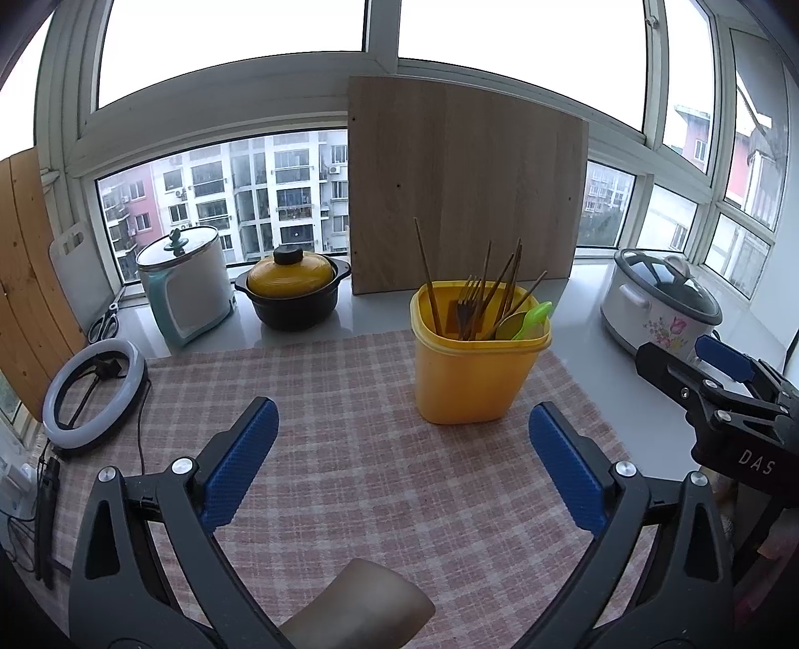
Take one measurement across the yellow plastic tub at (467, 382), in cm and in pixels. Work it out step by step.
Actual size ≈ 13.3 cm
Opposite edges: (415, 354), (548, 346)
Size in pixels = √((548 - 415)² + (354 - 346)²) = 133 px
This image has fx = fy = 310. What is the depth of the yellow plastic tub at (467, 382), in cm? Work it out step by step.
Depth = focal length × actual size / size in pixels = 310 × 13.3 / 133 = 31.0 cm
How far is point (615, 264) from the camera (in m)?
0.488
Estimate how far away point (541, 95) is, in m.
0.537
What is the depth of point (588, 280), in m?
0.713
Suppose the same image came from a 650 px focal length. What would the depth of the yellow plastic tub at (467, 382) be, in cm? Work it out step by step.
Depth = focal length × actual size / size in pixels = 650 × 13.3 / 133 = 65.0 cm
